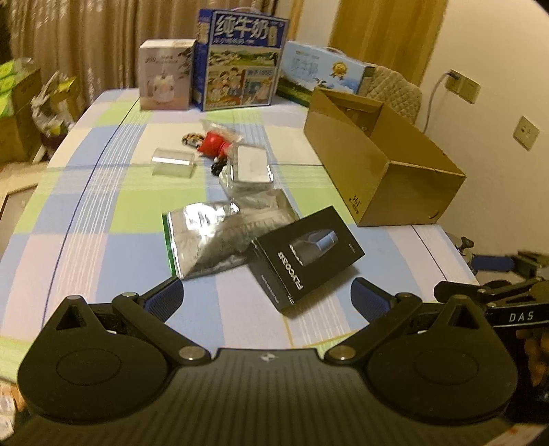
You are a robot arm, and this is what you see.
Query: With the gripper opened to 20cm, will the black FLYCO box fit between the fingers?
1. Yes 2. No
Result: 1
Query: Determine whether the blue milk carton case near 239,47 or the black FLYCO box is closer to the camera.
1. the blue milk carton case 2. the black FLYCO box
Result: 2
